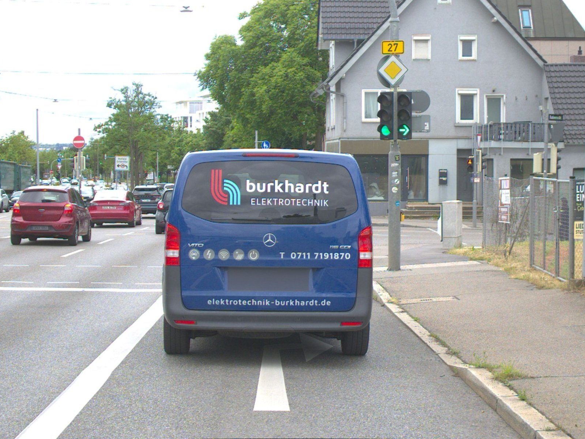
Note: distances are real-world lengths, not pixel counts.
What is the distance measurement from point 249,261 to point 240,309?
0.40m

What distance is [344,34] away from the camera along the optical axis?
199ft

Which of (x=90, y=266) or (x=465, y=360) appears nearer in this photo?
(x=465, y=360)

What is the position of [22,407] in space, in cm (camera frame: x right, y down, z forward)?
(-188, 130, 874)

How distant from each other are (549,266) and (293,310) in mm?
12219

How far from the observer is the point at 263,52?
74695 millimetres

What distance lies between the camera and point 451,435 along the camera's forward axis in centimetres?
797

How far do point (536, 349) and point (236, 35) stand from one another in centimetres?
6527

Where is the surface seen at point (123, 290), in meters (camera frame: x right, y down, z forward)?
(-2.57, 1.07, 19.00)

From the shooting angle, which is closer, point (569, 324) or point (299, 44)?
point (569, 324)

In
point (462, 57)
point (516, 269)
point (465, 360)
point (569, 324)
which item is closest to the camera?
point (465, 360)

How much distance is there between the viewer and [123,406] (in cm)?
889

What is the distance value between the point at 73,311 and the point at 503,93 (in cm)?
4470

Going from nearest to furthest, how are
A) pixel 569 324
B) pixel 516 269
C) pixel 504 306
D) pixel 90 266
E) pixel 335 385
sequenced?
pixel 335 385
pixel 569 324
pixel 504 306
pixel 516 269
pixel 90 266

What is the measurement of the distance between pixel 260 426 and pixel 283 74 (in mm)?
65899

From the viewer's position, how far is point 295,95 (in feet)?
238

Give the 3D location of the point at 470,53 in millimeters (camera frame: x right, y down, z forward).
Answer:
(8212, -7632, 57935)

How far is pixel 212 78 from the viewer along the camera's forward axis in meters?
77.2

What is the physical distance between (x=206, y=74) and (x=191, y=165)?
223 feet

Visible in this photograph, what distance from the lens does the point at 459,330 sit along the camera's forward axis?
13518mm

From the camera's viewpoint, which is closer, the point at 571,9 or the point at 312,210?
the point at 312,210

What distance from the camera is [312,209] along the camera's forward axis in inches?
404

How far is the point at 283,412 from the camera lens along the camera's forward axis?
28.5ft
